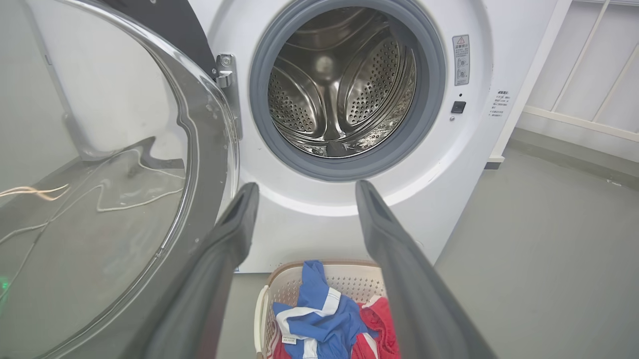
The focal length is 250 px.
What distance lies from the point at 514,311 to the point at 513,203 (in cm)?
55.9

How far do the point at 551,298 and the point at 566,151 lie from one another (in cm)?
127.5

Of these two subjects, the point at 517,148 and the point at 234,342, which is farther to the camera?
the point at 517,148

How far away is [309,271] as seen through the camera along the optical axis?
19.92 inches

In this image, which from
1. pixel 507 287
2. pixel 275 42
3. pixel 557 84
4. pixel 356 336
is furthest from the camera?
pixel 557 84

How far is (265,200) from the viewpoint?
0.507 meters

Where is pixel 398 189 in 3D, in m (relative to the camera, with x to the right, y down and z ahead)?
(0.177, 0.039, 0.535)

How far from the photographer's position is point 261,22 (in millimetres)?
365

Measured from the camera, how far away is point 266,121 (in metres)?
0.441

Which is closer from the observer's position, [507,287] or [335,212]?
[335,212]

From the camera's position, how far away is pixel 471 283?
0.679 meters

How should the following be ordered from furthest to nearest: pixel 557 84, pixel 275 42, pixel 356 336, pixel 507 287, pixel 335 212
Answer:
pixel 557 84 → pixel 507 287 → pixel 335 212 → pixel 356 336 → pixel 275 42

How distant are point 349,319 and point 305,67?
66.9 centimetres

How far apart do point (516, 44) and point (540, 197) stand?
1.008 metres

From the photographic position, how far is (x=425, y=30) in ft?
1.227

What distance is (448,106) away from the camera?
44.7cm

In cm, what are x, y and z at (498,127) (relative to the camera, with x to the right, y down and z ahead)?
(34.1, -8.2, 45.2)

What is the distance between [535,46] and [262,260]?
0.683 meters

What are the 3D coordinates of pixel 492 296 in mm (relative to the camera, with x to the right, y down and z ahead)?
(479, 341, 646)

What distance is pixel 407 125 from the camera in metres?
0.485

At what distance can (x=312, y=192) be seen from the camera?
1.723 feet

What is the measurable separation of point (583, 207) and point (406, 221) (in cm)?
105.4
